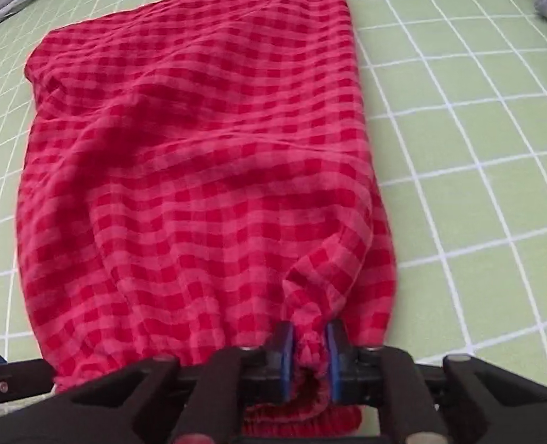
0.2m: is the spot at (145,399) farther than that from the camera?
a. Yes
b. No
b
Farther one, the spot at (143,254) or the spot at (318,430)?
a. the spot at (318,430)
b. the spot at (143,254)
b
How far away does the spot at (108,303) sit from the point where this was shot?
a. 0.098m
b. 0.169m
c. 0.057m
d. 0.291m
b
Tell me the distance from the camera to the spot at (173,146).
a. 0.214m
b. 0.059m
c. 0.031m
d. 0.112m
a
